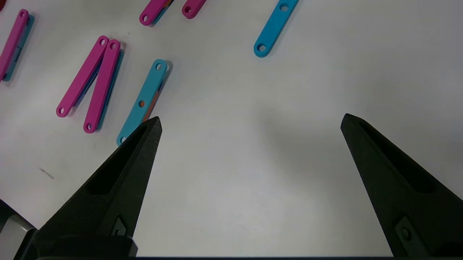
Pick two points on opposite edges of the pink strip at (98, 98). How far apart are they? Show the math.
Real size ≈ 12.8 cm
Edge pixels: (88, 133), (116, 40)
Size in the image = √((116 - 88)² + (133 - 40)²) = 97 px
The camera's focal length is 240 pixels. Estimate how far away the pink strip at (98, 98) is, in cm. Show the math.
Depth = focal length × real size / size in the image = 240 × 12.8 / 97 = 31.7 cm
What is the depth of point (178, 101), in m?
0.286
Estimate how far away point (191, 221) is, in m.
0.263
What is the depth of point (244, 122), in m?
0.259
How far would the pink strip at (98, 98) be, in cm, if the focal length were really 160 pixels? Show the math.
Depth = focal length × real size / size in the image = 160 × 12.8 / 97 = 21.1 cm
